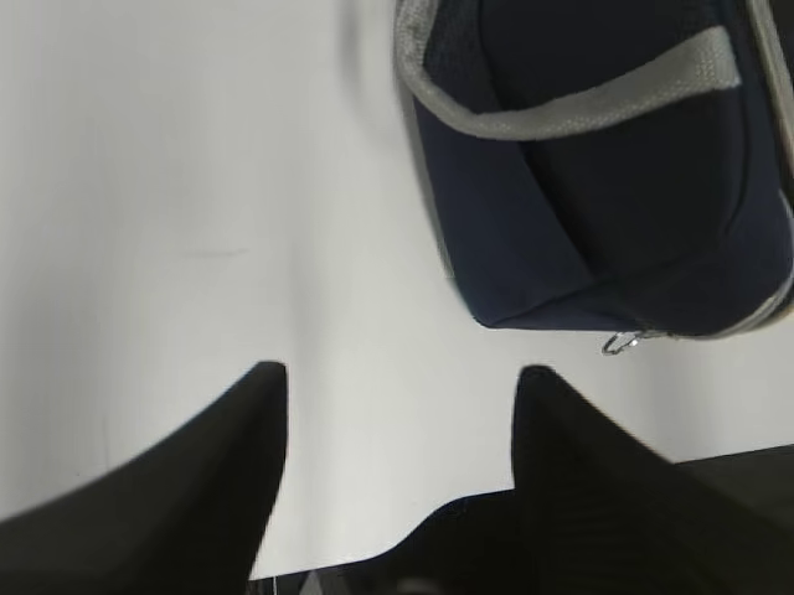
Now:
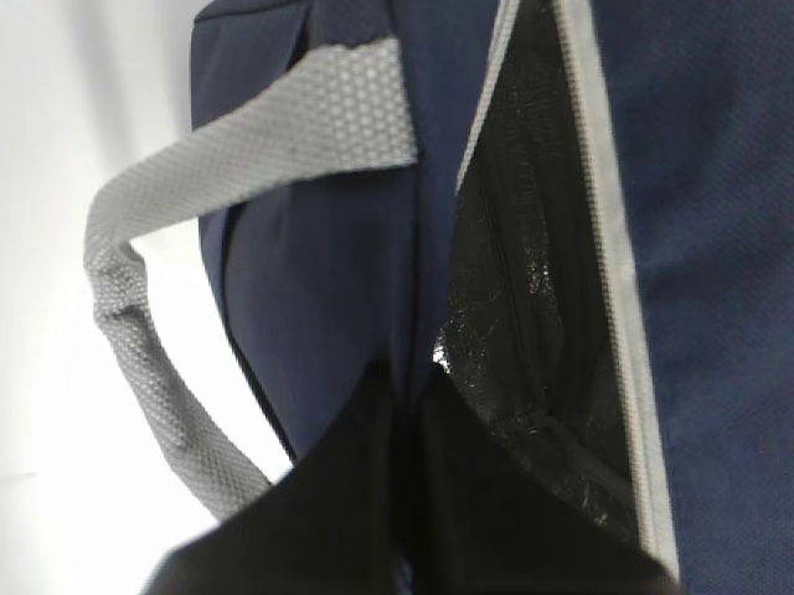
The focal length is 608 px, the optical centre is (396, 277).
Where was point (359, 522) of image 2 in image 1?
on the gripper
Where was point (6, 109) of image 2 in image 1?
out of view
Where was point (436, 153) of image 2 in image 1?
out of view
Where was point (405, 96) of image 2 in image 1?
out of view
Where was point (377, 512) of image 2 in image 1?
on the gripper
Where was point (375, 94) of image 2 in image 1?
out of view
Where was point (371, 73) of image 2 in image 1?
out of view
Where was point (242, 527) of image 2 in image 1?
on the gripper
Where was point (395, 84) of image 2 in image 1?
out of view
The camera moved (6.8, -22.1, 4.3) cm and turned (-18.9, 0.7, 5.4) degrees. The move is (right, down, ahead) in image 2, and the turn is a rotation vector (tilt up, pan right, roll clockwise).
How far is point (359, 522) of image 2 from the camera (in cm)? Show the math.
In image 1: it moves with the camera, so can't triangulate
Depth ~ 6.5 cm
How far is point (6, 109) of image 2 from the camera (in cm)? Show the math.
In image 1: out of view, so can't triangulate
Depth ~ 27.1 cm
